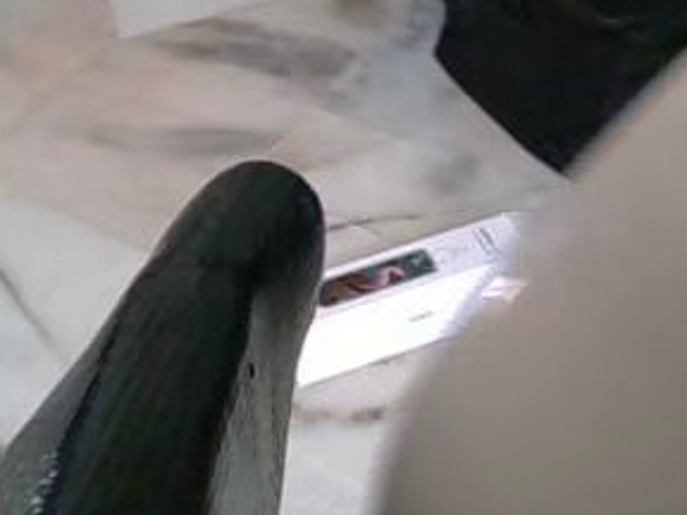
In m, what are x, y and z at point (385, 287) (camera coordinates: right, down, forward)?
(0.040, 0.027, 0.919)

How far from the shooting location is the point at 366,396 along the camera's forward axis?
2.948 ft

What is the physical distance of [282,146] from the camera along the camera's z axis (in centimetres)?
110.9

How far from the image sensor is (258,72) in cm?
120.3

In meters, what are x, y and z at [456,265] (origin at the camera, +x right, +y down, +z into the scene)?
(0.110, 0.007, 0.940)

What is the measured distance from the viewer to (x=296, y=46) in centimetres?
123.9

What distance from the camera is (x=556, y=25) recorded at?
37.11 inches

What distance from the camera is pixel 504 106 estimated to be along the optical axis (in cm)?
110.4

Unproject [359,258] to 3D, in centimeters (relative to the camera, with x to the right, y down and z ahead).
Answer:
(1.6, -0.1, 97.0)

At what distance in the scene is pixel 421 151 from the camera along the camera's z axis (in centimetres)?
109.9

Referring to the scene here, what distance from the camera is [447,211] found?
1035mm

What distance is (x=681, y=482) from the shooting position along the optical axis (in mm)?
74
